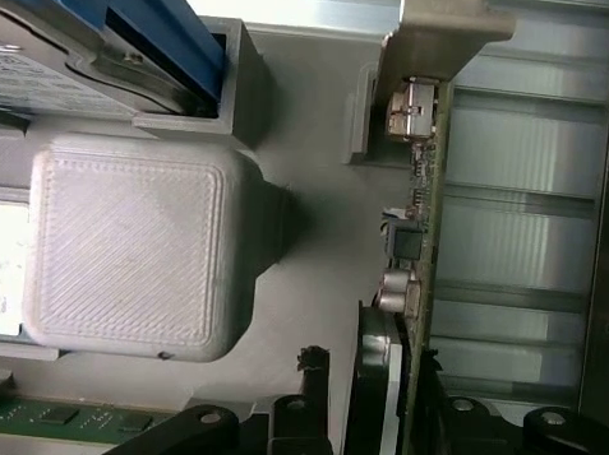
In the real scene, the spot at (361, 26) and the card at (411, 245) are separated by 11.4 centimeters, point to point.
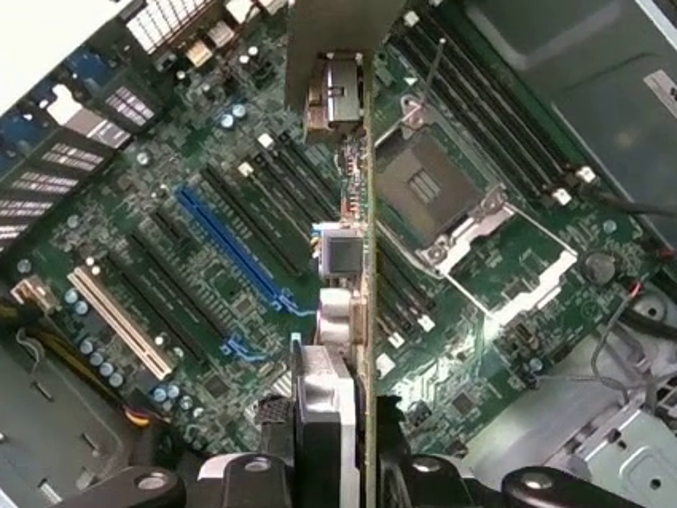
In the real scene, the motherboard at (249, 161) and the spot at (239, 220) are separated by 3.7 centimeters, point to point.
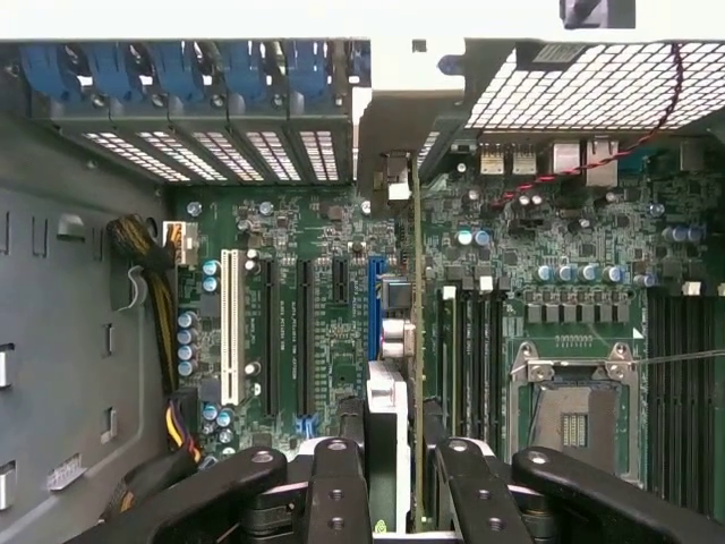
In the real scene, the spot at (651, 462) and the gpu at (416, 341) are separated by 21.7 centimeters, point to point.
